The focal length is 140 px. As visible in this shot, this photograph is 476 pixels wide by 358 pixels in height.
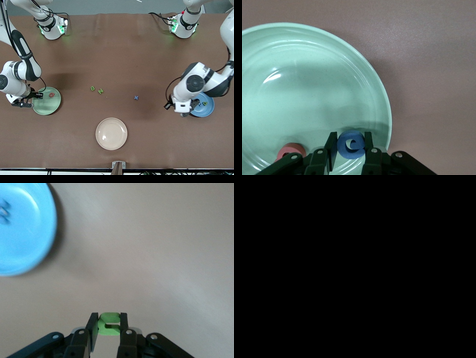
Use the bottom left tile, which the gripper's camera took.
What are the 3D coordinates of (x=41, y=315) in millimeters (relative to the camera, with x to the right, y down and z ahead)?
(-148, 88, 283)

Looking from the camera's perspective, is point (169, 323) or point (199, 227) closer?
point (199, 227)

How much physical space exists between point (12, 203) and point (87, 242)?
0.141m

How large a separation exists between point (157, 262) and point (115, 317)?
0.485 ft

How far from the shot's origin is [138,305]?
10.84 inches

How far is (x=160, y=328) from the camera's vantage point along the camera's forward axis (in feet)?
0.925

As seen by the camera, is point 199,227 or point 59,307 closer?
point 199,227

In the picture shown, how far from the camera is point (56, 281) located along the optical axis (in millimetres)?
272

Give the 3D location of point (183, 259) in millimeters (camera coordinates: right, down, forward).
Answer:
(120, -19, 258)

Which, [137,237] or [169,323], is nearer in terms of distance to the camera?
[137,237]

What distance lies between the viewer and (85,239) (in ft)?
0.846

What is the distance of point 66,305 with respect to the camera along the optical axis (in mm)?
279

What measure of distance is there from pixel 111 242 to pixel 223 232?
0.640 ft

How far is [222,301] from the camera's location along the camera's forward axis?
0.268m

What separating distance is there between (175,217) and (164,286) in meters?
0.123

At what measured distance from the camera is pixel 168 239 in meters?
0.254

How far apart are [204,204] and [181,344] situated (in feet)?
0.875

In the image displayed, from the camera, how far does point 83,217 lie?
0.252m

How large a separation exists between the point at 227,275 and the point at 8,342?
447 mm

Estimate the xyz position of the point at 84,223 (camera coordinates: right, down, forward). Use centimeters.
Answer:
(-5.7, -8.2, 25.4)

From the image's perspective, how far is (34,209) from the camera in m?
0.245
